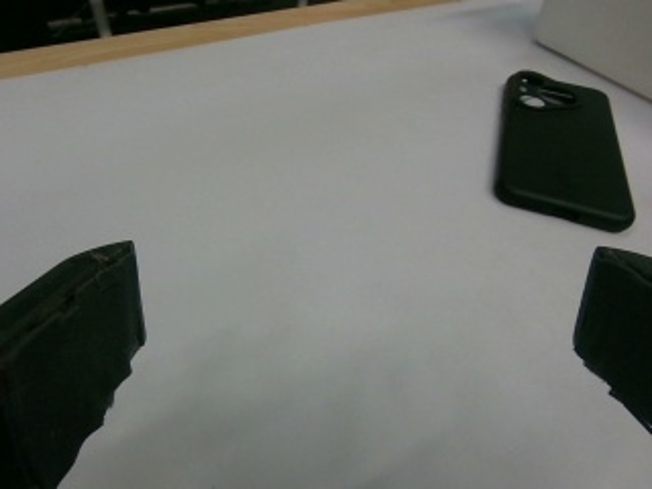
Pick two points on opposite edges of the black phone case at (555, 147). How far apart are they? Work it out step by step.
Real span ≈ 7.6 cm
Opposite edges: (501, 133), (622, 165)
Span in pixels = √((622 − 501)² + (165 − 133)²) = 125 px
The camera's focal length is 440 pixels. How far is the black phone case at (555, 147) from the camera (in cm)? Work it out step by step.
Depth = focal length × real span / span in pixels = 440 × 7.6 / 125 = 26.8 cm
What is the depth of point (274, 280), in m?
0.21
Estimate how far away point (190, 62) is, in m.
0.36
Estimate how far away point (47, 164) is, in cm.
25.7
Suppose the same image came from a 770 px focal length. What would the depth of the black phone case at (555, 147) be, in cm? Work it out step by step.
Depth = focal length × real span / span in pixels = 770 × 7.6 / 125 = 46.8 cm
